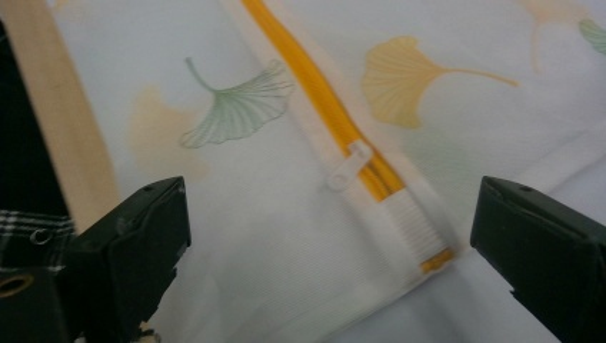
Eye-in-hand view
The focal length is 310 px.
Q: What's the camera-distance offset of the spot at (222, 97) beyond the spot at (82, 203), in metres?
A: 0.021 metres
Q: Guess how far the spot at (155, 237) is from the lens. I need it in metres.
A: 0.074 metres
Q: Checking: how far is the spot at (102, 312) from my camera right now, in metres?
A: 0.061 metres
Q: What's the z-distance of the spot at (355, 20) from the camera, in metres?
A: 0.162 metres
